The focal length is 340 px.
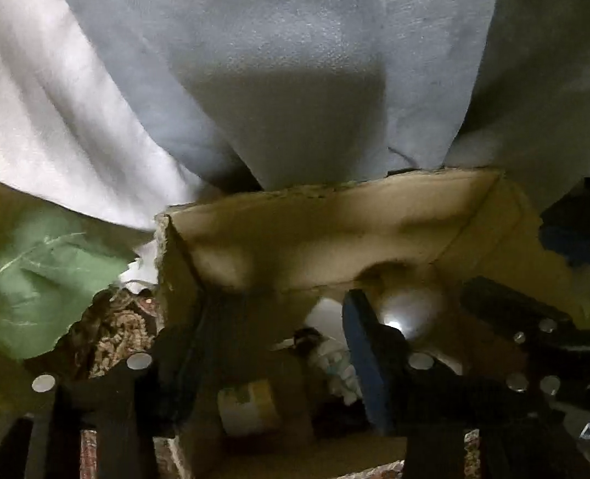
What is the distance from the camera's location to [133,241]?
0.196m

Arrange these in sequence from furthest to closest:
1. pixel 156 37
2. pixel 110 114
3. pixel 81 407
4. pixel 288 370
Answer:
1. pixel 288 370
2. pixel 110 114
3. pixel 156 37
4. pixel 81 407

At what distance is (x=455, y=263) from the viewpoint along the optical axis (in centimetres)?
28.2

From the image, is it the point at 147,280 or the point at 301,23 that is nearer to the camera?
the point at 301,23

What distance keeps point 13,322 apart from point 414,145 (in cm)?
23.4

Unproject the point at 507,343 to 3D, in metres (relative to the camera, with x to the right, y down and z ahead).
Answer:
(0.170, 0.086, 0.222)

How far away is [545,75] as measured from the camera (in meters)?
0.116

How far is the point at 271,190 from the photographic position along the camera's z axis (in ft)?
0.591

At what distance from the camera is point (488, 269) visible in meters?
0.238

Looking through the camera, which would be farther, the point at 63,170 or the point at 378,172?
the point at 378,172

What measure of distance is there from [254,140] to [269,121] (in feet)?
0.050

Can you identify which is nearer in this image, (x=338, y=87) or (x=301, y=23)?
(x=301, y=23)

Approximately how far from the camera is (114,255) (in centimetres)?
16.4

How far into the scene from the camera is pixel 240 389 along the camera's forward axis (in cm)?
22.4

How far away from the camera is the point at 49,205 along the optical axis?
14.8cm

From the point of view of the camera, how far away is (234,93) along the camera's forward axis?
0.377ft

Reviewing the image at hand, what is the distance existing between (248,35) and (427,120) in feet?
0.369

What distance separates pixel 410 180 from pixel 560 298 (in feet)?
0.420

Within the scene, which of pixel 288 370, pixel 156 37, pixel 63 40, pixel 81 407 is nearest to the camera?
pixel 81 407

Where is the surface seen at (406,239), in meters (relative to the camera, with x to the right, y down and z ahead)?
(0.087, 0.001, 0.254)

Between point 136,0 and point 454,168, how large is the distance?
19.3cm

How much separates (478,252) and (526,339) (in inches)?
6.81

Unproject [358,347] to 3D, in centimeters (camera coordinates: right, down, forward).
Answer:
(2.0, 3.3, 9.9)
